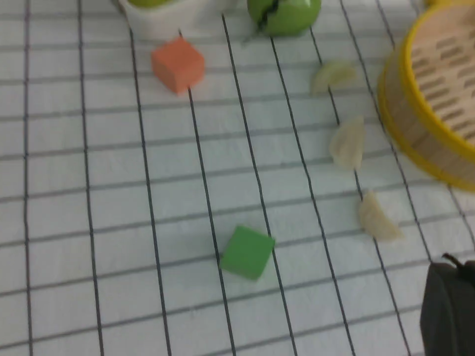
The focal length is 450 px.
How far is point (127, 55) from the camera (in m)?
0.463
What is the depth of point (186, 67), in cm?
42.5
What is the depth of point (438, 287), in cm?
10.1
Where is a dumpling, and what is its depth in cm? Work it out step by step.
Pixel: (377, 225)
Edges: (362, 201), (389, 240)
Size in pixels = √((389 - 362)² + (240 - 201)²) = 47 px
Real size ≈ 4.6 cm
Depth = focal length × real size / size in pixels = 450 × 4.6 / 47 = 44.0 cm
